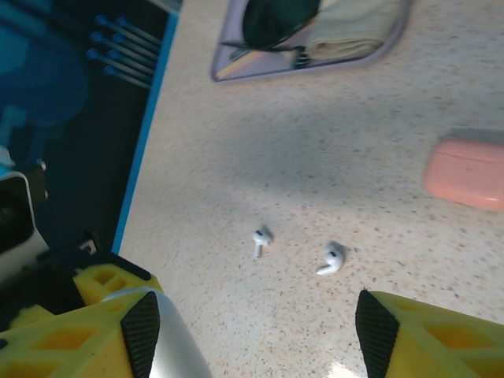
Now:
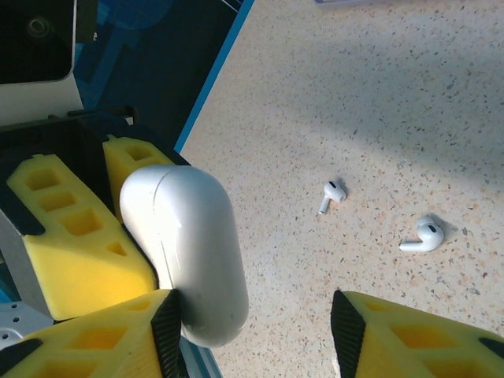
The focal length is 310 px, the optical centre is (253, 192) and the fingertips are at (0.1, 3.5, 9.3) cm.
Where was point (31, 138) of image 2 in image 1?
[13, 294]
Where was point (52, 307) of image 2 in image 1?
out of view
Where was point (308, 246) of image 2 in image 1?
[254, 288]
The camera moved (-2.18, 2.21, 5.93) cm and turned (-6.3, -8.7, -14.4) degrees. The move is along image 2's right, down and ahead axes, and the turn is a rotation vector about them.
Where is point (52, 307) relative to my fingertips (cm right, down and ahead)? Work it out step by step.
Same point in image 1: out of view, so can't triangulate
Depth by eye ≈ 9.8 cm
Right of the camera = (x - centre x) · depth / focal length = (52 - 253) · 9.8 / 310 = -6.4 cm
Down from the camera = (y - centre y) · depth / focal length = (307 - 192) · 9.8 / 310 = 3.6 cm
Offset = (right, down, depth) - fingertips = (-6.4, 3.6, 9.8) - (0.1, 3.5, 9.3) = (-6.5, 0.1, 0.5) cm
Would closing now pinch that exact spot? no
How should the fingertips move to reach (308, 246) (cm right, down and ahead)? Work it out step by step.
Same point in image 1: (254, 288)
Lens distortion: small
With the camera's turn undone = (254, 288) rotated by (6.3, 8.7, 14.4) degrees = (281, 256)
Disparity in x = 281 - 308 = -27 px
Pixels from centre = 281 - 253 = 28 px
Depth = (focal length · move right - pixels from centre · move ahead) / disparity = (310 · (-2.18) - 28 · 5.93) / (-27) = (-675.8 - 166.04) / (-27) = -841.84 / (-27) = 31.2 cm
Right of the camera = (x - centre x) · depth / focal length = (308 - 253) · 31.2 / 310 = 5.5 cm
Down from the camera = (y - centre y) · depth / focal length = (246 - 192) · 31.2 / 310 = 5.4 cm
Offset = (right, down, depth) - fingertips = (5.5, 5.4, 31.2) - (0.1, 3.5, 9.3) = (5.4, 1.9, 21.9) cm
Would closing now pinch that exact spot? no
